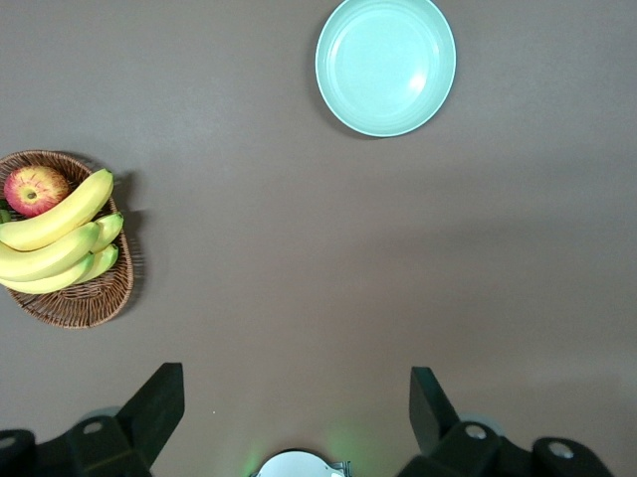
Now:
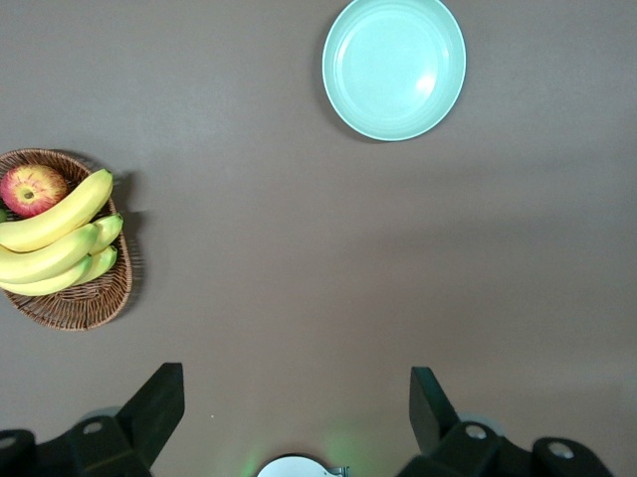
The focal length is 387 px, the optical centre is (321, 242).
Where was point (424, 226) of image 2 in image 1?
[419, 220]
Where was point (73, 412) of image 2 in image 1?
[76, 411]
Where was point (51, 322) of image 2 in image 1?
[54, 320]
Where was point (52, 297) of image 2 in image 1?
[55, 296]
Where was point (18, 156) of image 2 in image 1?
[21, 158]
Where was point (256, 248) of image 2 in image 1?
[254, 245]
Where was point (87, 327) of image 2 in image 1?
[89, 325]
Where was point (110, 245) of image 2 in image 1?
[112, 244]
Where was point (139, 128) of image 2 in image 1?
[138, 129]
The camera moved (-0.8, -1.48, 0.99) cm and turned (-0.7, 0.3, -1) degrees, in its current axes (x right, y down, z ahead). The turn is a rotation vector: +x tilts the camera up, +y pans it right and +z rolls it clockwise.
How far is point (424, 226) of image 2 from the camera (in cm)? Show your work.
In image 1: (419, 220)
Lens distortion: small
Corrected for the turn = (419, 220) rotated by (0.7, -0.3, 1) degrees = (417, 217)
Shift in y = 217 − 226 = -9 px, too small to triangulate
Depth by eye ≈ 60.8 cm
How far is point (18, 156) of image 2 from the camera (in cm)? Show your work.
In image 1: (21, 158)
Lens distortion: small
Corrected for the turn = (21, 158) rotated by (0.7, -0.3, 1) degrees = (18, 147)
Shift in y = 147 − 156 = -9 px, too small to triangulate
Depth by eye ≈ 53.1 cm
